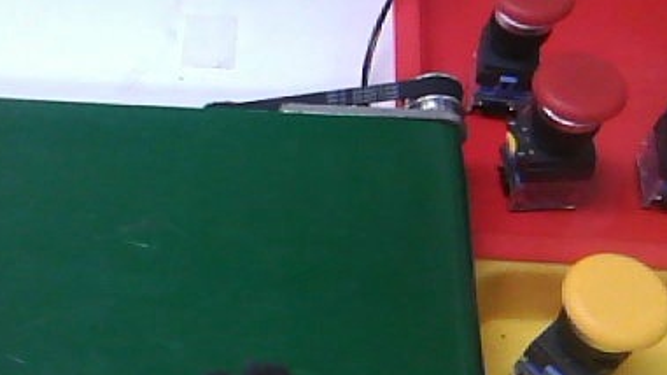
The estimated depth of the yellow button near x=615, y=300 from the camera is 31 cm.
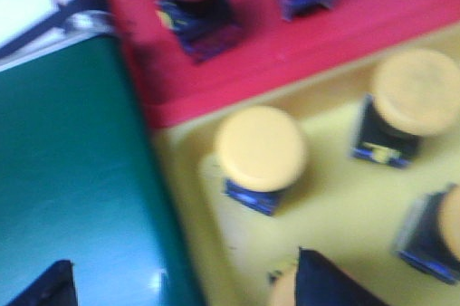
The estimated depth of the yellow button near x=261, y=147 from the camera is 19 cm.
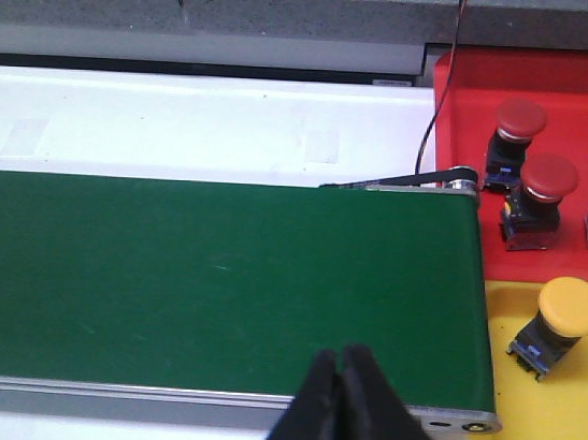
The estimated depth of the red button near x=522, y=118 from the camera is 39 cm.
